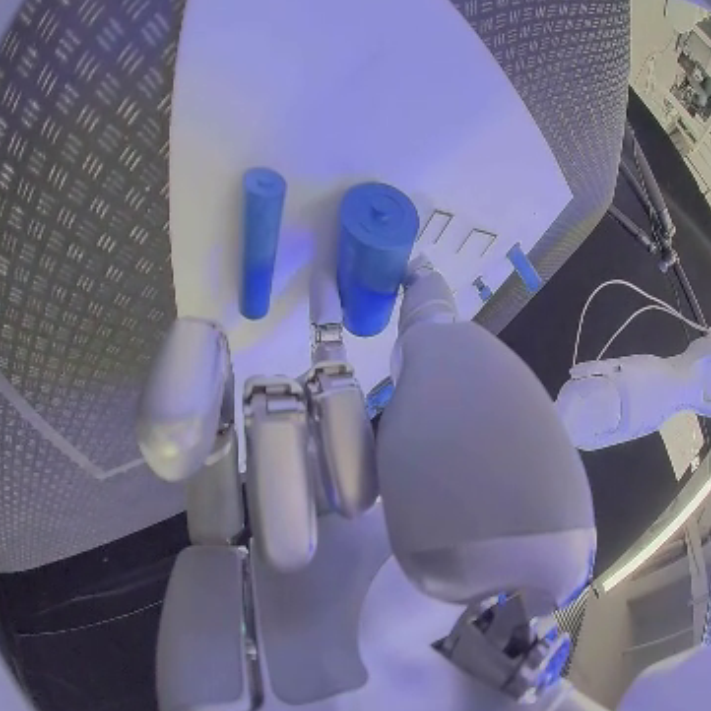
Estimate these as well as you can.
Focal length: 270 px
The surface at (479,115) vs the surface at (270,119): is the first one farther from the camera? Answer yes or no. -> Yes
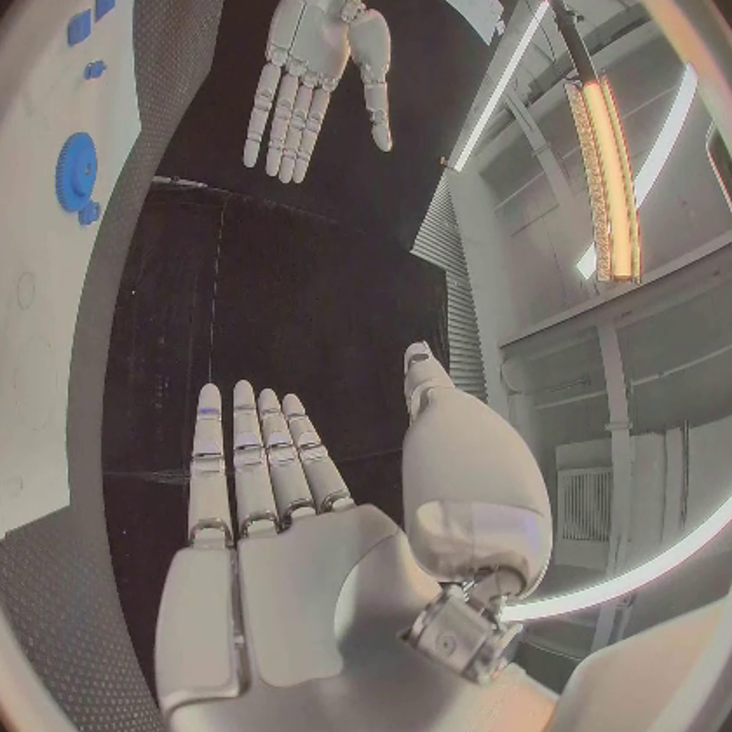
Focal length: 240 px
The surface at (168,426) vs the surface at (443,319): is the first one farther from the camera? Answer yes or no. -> No
